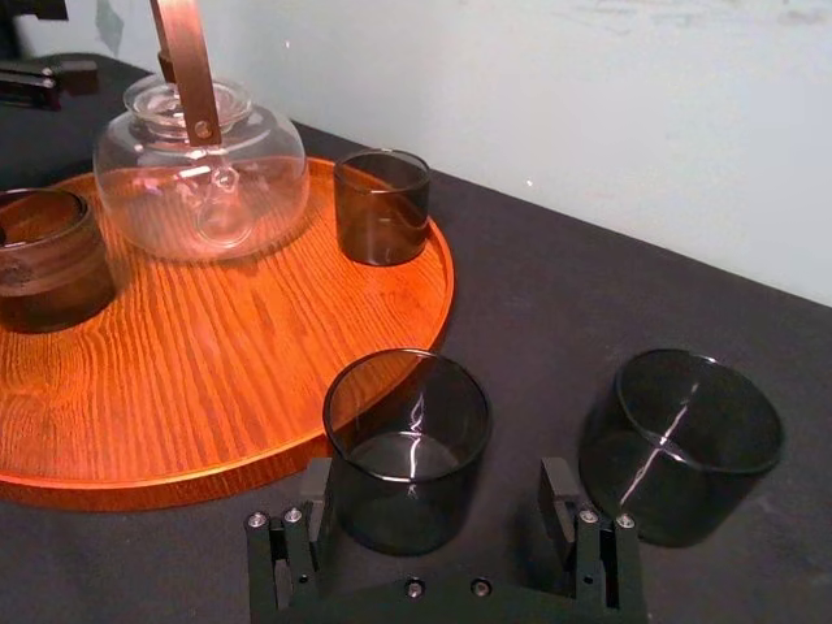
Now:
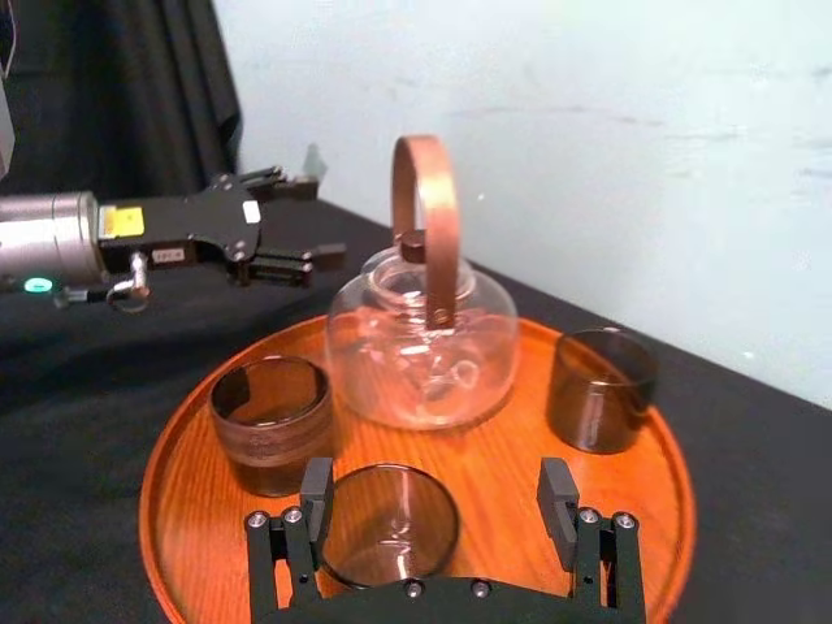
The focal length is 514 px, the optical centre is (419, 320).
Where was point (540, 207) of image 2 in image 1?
[341, 50]
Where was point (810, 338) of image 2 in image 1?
[571, 159]
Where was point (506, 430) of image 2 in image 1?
[299, 256]
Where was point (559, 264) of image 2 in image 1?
[366, 112]
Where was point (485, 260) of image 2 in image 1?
[299, 116]
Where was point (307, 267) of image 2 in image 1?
[48, 82]
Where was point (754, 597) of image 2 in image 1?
[496, 354]
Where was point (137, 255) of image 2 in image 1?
out of view
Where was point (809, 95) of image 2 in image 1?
out of view
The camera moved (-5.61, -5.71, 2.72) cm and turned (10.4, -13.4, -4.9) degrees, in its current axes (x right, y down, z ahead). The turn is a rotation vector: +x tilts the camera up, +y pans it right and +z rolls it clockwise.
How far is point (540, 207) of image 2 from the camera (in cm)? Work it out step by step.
Same point in image 1: (341, 50)
Lens distortion: small
Corrected for the turn = (341, 50) rotated by (-10.4, 13.4, 4.9) degrees = (481, 160)
Disparity in x = 481 - 540 = -59 px
Pixels from centre = 481 - 419 = 62 px
Depth = (focal length * move right - pixels from centre * move ahead) / disparity = (514 * (-5.61) - 62 * 2.72) / (-59) = (-2883.54 - 168.64) / (-59) = -3052.18 / (-59) = 51.7 cm
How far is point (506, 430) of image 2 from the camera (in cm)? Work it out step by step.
Same point in image 1: (299, 256)
Lens distortion: small
Corrected for the turn = (299, 256) rotated by (-10.4, 13.4, 4.9) degrees = (424, 346)
Disparity in y = 346 - 430 = -84 px
Pixels from centre = 346 - 320 = 26 px
Depth = (focal length * move down - pixels from centre * move ahead) / disparity = (514 * (-5.71) - 26 * 2.72) / (-84) = (-2934.94 - 70.72) / (-84) = -3005.66 / (-84) = 35.8 cm
